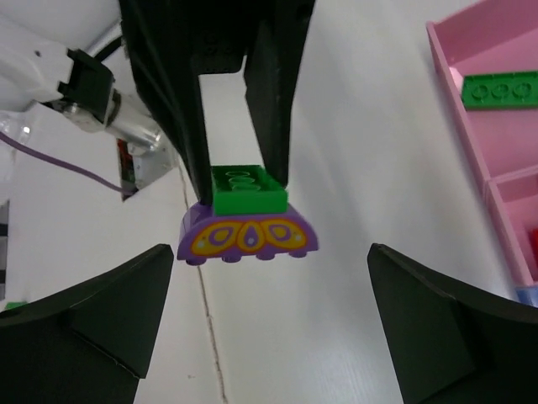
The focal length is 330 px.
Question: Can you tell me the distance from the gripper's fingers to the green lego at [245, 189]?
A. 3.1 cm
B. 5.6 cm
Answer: A

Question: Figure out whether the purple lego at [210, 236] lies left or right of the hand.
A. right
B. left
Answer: B

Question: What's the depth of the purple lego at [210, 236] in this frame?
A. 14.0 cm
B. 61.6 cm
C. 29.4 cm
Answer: A

